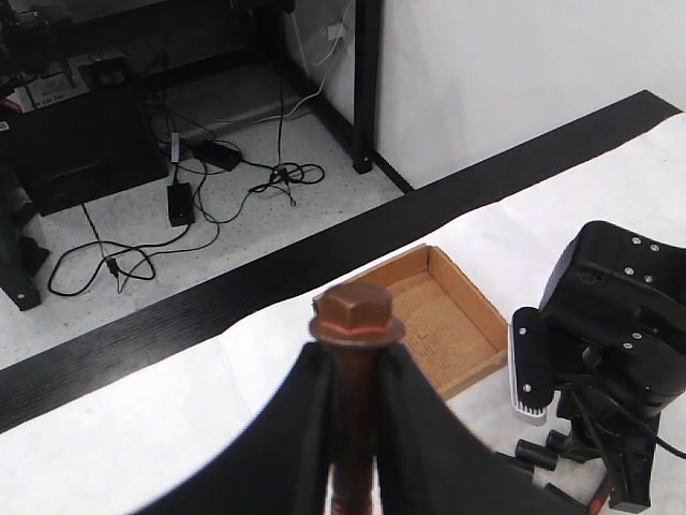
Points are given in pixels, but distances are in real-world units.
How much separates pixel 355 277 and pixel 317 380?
486 mm

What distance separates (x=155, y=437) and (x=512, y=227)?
1.541 feet

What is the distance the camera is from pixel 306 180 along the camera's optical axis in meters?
1.78

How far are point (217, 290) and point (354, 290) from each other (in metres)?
0.54

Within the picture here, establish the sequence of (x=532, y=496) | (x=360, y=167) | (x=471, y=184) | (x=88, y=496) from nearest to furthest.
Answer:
(x=532, y=496), (x=88, y=496), (x=471, y=184), (x=360, y=167)

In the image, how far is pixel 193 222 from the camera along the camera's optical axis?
5.462ft

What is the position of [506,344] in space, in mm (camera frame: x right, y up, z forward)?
(165, -112, 540)

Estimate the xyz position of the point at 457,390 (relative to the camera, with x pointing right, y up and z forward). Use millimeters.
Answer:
(109, -150, 513)

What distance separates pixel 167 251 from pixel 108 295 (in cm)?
20.3

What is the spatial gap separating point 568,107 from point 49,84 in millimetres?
1358

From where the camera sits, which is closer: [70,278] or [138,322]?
[138,322]

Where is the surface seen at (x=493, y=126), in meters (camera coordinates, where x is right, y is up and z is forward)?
(0.338, 0.245, 1.200)

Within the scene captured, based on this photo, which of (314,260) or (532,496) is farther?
(314,260)

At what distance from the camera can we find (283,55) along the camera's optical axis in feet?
6.76

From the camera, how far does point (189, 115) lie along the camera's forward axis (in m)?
2.00

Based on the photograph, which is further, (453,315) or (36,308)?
(36,308)

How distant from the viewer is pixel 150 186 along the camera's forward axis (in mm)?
1778

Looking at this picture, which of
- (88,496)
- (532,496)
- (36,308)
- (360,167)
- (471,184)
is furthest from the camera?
(360,167)

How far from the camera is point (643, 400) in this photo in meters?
0.36

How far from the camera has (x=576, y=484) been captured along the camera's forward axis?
18.53 inches

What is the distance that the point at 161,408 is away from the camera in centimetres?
52.4

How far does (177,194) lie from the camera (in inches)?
67.67

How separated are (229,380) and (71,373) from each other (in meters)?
0.17
